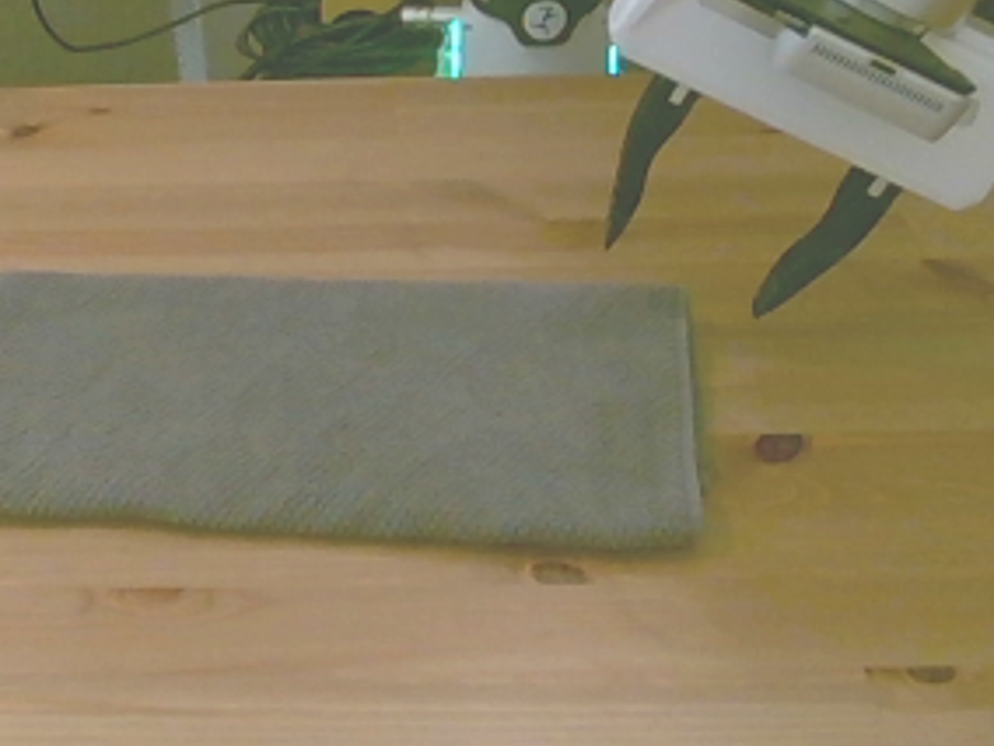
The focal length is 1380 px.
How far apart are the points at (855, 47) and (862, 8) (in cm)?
2.8
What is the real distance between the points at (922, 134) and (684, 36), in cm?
12.1
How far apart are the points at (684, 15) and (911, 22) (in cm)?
9.9
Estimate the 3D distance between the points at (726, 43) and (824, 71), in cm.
4.7
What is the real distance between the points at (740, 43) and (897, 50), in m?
0.070
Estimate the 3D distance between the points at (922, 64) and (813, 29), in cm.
5.2
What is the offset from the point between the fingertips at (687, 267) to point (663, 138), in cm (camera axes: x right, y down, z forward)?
-2.2, -6.6, -4.0
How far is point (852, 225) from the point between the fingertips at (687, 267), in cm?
8.3
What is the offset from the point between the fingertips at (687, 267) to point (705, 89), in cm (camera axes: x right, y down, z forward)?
-0.5, -8.9, -5.1
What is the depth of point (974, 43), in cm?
62.5
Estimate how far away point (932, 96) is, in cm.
63.9
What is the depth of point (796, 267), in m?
0.692
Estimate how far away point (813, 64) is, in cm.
63.9
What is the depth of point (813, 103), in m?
0.647
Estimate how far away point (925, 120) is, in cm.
64.2
